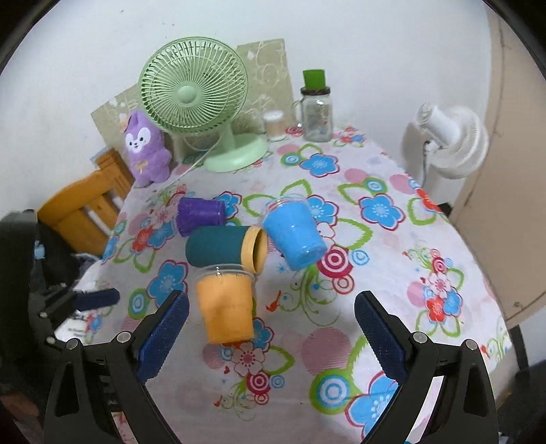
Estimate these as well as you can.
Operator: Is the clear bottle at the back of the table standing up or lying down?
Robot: The clear bottle is standing upright.
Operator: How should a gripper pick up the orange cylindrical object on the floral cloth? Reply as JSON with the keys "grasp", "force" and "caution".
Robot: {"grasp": "close the jaws on opposite sides of its body", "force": "gentle but firm", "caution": "avoid bumping the objects lying just behind it"}
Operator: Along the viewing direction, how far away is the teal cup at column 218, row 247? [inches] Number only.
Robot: 10.6
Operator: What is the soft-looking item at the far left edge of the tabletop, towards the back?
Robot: A purple plush toy
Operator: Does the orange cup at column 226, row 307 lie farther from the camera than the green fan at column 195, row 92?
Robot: no
